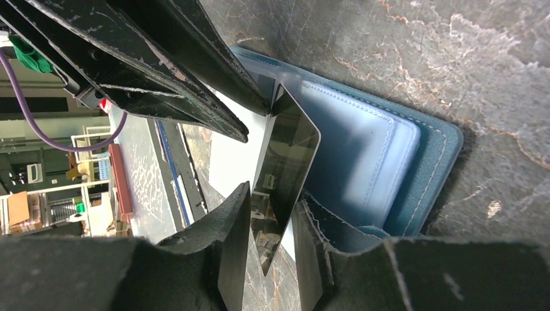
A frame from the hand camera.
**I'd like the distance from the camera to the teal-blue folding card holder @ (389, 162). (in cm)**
10 centimetres.

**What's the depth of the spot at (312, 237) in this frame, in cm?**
8 centimetres.

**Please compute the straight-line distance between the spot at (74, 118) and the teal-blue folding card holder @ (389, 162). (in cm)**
577 centimetres.

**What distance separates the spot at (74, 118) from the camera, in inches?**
185 inches.

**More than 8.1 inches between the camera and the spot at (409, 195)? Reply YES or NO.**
NO.

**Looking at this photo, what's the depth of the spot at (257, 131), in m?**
0.17 metres.

